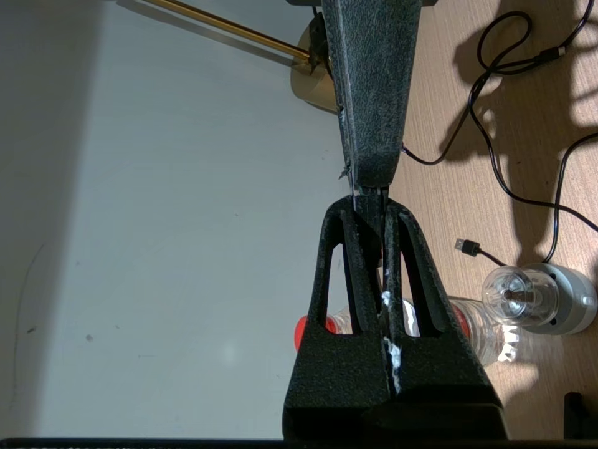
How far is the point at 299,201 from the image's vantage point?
61.4 centimetres

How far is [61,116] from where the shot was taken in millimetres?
493

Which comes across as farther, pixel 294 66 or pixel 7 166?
pixel 294 66

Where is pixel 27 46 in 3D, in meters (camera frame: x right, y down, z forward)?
(-0.315, -0.207, 0.496)

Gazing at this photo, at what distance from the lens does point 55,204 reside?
1.512 ft

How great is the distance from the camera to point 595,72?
345mm

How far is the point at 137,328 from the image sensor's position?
1.507ft

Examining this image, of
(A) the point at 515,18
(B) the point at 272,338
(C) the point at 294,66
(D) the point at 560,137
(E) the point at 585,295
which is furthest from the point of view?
(C) the point at 294,66

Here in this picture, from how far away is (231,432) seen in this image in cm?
46.5

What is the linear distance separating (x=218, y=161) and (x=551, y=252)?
423 mm

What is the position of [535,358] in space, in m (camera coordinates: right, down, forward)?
(0.223, 0.126, 0.361)

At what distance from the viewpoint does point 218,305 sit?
0.51 meters

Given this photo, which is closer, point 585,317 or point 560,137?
point 585,317

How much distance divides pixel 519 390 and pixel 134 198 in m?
0.47

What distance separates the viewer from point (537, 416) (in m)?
0.35

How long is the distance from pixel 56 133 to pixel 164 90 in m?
0.15

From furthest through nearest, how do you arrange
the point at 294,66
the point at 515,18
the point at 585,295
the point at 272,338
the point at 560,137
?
the point at 294,66
the point at 272,338
the point at 515,18
the point at 560,137
the point at 585,295

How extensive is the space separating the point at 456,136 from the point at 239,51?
0.37 m

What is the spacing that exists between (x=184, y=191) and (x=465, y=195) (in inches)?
13.76

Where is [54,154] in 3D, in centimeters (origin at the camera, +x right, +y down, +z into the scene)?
(-27.4, -7.8, 47.6)

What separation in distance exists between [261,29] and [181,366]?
0.54m

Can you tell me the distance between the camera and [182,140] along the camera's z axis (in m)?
0.56

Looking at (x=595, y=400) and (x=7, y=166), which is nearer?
(x=595, y=400)
